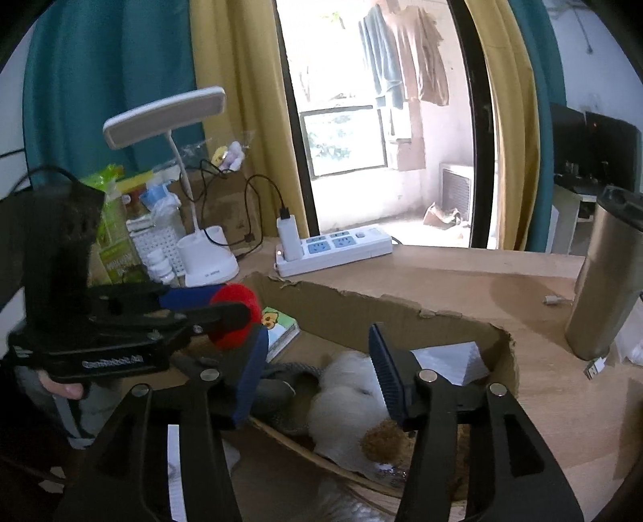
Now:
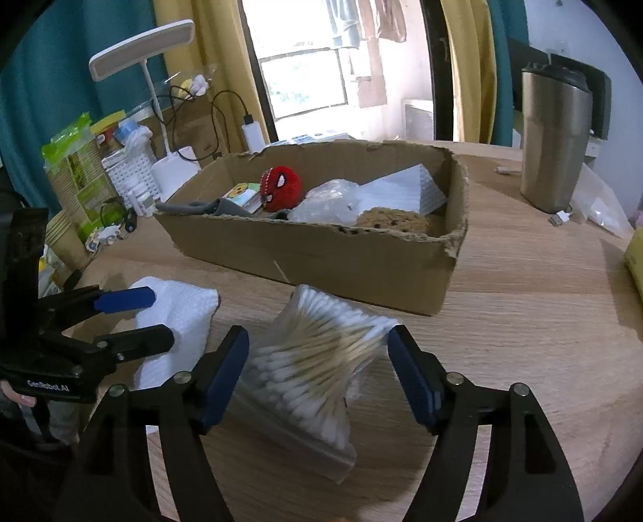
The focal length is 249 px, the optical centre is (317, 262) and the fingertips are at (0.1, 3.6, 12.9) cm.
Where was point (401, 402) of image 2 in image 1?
out of view
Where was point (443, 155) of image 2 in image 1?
[498, 335]
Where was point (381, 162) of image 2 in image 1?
[430, 332]
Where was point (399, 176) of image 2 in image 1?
[447, 351]
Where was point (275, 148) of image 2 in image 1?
[311, 285]
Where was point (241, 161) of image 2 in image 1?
[272, 285]
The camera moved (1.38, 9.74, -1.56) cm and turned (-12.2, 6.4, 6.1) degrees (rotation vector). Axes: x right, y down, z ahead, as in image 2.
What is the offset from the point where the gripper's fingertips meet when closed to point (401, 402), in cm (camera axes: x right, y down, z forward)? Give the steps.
Same point in image 1: out of view, so can't triangulate
Depth ≈ 11.2 cm
Right of the camera ≈ 4.5 cm
Down from the camera ≈ 7.5 cm
Offset = (right, down, depth) - fingertips = (4.5, 7.5, 11.2) - (0.1, 3.6, 12.9) = (4.4, 3.9, -1.7) cm
Between the fingers? no
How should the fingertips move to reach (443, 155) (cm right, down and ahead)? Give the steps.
Same point in image 1: (498, 335)
Lens distortion: too large to triangulate
Depth ≈ 17.6 cm
Right of the camera ≈ 10.5 cm
Down from the camera ≈ -9.1 cm
Offset = (right, down, depth) - fingertips = (10.5, -9.1, 17.6) - (0.1, 3.6, 12.9) = (10.4, -12.7, 4.7) cm
Between the fingers? no
